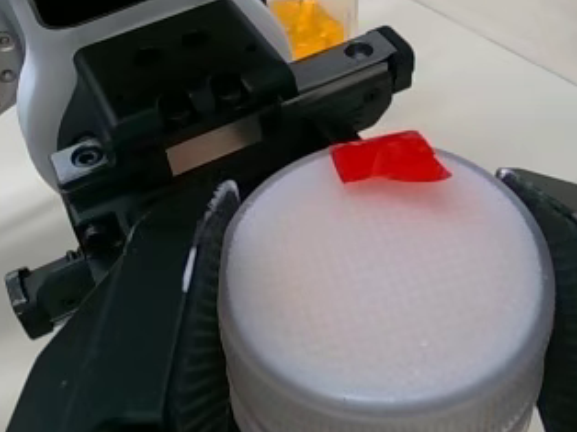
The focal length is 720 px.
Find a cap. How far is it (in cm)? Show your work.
Location: (386, 307)
Edge pixels: (222, 334), (545, 339)
Span in pixels = √((545 − 222)² + (339 − 334)²) = 323 px
Actual span ≈ 3.4 cm
Depth = focal length × actual span ÷ span in pixels = 720 × 3.4 ÷ 323 = 7.6 cm
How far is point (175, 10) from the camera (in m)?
0.139
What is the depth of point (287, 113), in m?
0.137
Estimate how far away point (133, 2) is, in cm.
13.0
